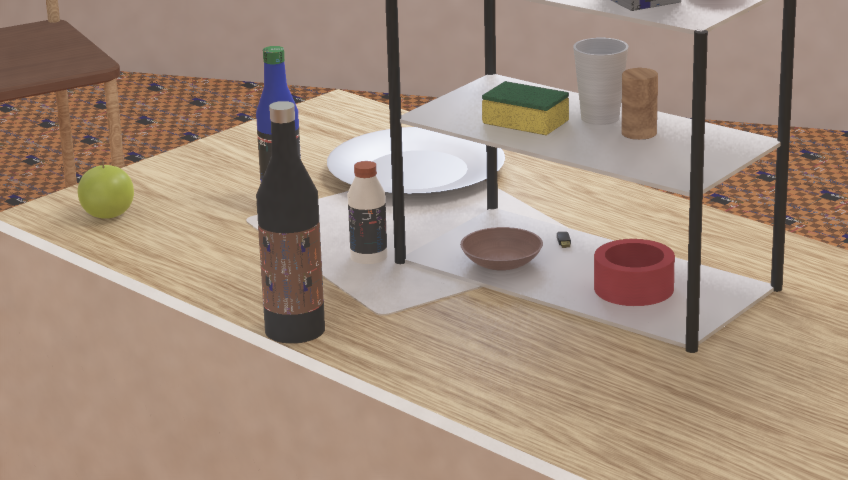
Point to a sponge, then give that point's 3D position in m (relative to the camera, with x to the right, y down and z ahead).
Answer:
[525, 108], at (0.129, -0.167, 2.616)

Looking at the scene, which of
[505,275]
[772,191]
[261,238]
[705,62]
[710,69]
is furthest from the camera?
[710,69]

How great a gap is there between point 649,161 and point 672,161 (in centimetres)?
2.8

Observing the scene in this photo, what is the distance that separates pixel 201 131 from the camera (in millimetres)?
5432

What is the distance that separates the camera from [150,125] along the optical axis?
548.3 cm

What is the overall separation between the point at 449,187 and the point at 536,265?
0.28 meters

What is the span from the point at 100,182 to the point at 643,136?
79.4 cm

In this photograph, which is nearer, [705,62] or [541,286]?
[705,62]

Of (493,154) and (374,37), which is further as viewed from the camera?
(374,37)

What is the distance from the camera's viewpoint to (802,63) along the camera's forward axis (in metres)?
5.27

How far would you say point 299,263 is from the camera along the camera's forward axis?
99.28 inches

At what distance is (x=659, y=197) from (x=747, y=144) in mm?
397

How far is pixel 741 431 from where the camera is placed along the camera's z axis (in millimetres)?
2333

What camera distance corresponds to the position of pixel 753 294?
2.64m

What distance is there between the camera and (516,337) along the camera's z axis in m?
2.56

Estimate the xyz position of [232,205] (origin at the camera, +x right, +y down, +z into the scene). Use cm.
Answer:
(-27.6, -5.0, 297.1)

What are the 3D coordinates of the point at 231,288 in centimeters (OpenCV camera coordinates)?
(-25.4, 6.4, 271.5)

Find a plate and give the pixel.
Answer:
(422,160)

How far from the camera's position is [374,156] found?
3.11 meters
